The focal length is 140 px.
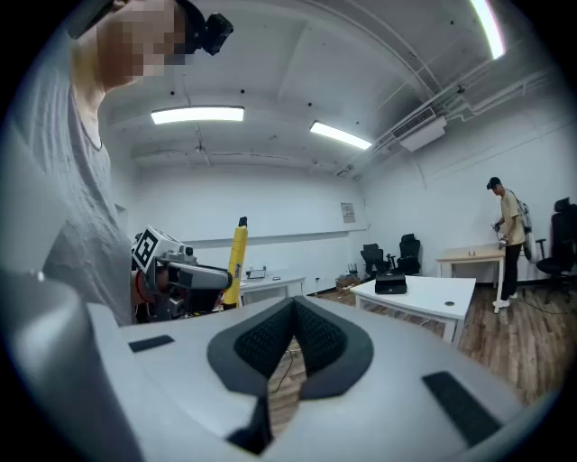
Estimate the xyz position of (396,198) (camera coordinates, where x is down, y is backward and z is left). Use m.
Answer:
(-0.731, -2.757, -2.470)

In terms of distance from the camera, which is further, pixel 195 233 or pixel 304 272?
pixel 304 272

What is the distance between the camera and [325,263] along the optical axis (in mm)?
3106

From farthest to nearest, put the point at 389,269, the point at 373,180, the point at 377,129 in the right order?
the point at 373,180 → the point at 389,269 → the point at 377,129

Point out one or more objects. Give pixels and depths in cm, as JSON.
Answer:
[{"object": "knife", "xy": [236, 263], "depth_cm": 18.8}]

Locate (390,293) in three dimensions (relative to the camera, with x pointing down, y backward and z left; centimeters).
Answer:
(46.9, -82.1, -72.1)

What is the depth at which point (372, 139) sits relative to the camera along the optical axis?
100.29 inches

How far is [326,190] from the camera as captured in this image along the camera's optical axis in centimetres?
335.2

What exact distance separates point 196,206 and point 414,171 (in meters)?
4.572

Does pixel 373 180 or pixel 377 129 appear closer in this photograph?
pixel 377 129

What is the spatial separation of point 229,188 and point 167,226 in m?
1.457

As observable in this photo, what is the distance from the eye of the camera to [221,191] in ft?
8.260

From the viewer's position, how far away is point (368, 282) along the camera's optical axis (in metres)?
1.220

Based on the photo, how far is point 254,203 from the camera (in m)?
2.711

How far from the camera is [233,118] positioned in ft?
4.560

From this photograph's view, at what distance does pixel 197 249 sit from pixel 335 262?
9.928ft

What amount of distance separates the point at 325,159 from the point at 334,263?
2.493m

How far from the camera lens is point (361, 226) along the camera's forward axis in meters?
3.555
